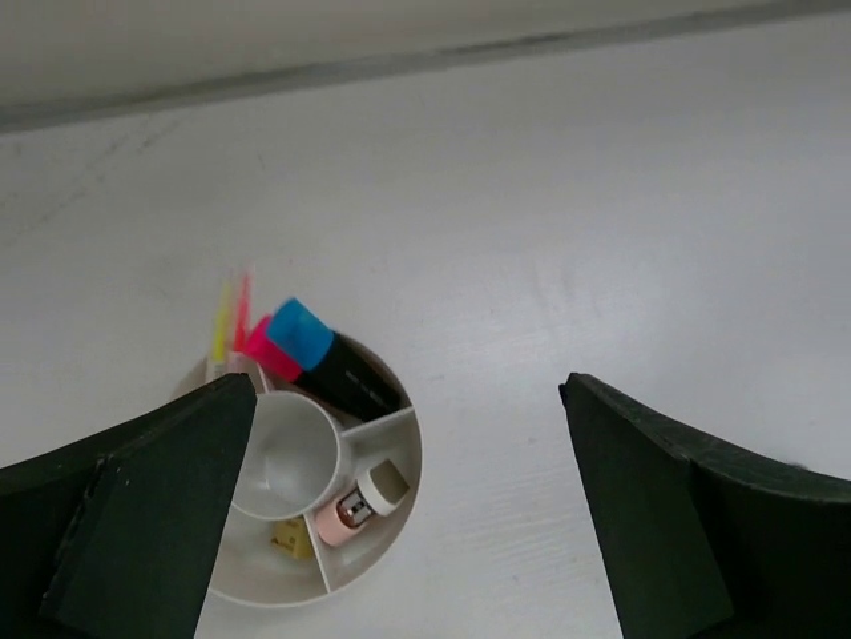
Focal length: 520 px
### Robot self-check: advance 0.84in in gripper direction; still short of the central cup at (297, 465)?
Yes.

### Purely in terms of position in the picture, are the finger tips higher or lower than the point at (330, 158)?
Lower.

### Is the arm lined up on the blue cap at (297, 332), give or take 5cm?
No.

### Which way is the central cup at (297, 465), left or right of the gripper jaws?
left

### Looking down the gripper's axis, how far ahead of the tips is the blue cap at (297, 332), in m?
0.088

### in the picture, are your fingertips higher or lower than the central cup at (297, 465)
Higher.

